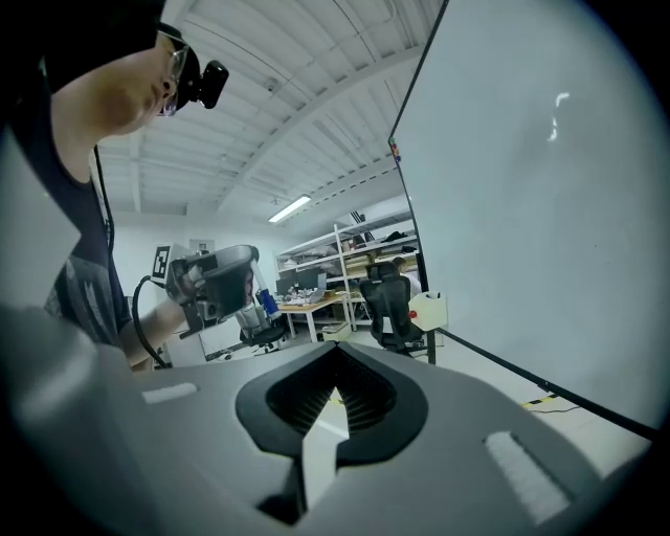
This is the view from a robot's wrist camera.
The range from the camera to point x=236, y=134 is 4 feet.
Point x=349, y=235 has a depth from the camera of 10 feet.
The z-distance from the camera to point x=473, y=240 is 1 foot.
